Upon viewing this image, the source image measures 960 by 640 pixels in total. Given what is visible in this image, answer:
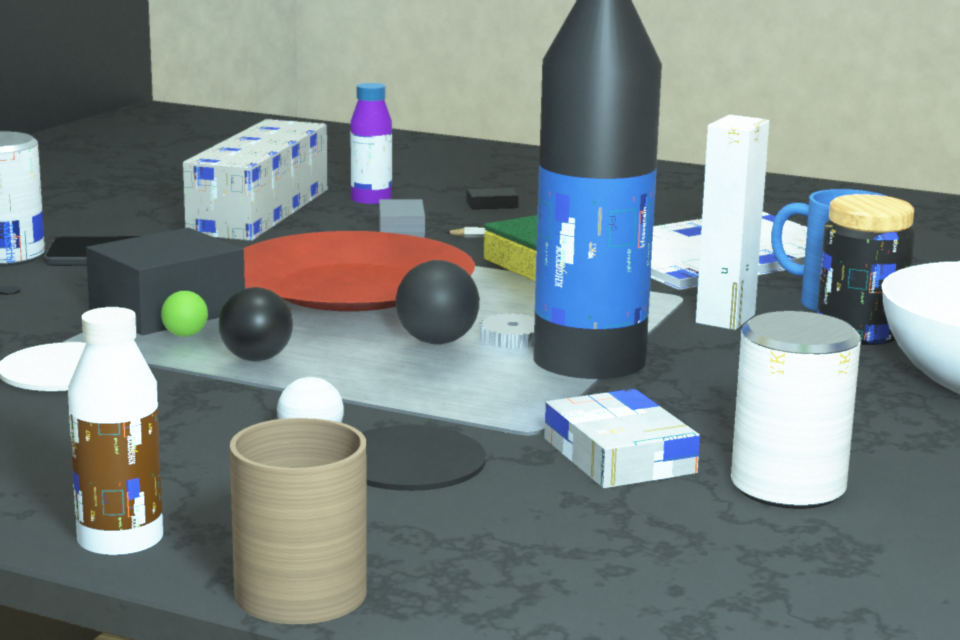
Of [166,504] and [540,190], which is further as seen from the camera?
[540,190]

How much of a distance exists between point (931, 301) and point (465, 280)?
371 millimetres

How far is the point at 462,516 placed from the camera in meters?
1.057

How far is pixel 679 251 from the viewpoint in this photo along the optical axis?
5.228ft

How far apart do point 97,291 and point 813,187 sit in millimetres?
843

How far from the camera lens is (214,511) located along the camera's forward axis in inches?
41.63

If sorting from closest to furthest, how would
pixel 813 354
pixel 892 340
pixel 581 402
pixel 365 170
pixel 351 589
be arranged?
pixel 351 589 < pixel 813 354 < pixel 581 402 < pixel 892 340 < pixel 365 170

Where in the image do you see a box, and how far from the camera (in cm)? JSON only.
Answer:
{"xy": [621, 438], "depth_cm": 110.8}

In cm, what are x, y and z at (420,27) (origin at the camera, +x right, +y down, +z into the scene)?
(-16.1, -79.0, 459.8)

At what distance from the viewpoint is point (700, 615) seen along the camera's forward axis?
3.090 ft

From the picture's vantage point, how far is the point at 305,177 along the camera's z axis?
5.767 ft

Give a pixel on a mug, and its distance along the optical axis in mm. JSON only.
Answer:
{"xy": [299, 519], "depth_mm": 904}

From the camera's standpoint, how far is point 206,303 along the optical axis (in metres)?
1.393

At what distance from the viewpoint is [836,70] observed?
3.915 metres

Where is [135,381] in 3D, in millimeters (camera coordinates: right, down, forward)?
(-197, 35, 976)

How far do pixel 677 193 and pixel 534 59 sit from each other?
2617mm

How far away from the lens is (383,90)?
5.752ft

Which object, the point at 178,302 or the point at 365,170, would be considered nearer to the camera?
the point at 178,302

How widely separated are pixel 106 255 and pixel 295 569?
1.771ft
